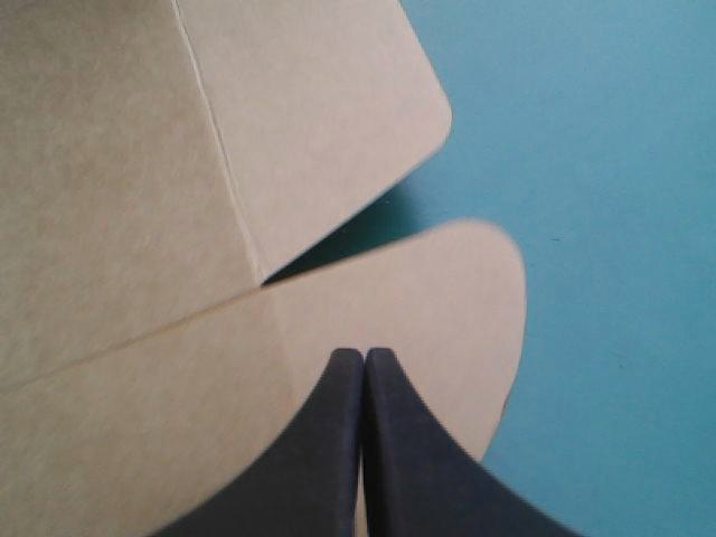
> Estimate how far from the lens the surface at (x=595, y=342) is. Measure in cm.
Roughly 24.9 centimetres.
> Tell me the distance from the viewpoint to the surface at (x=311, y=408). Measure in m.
Close to 0.091 metres.
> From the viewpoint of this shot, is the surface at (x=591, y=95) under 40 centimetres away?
yep
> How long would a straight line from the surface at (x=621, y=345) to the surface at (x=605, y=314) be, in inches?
approx 0.6 inches
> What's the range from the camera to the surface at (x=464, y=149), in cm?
It's roughly 29.2 centimetres from the lens.
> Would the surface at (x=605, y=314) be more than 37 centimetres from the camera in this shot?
nope
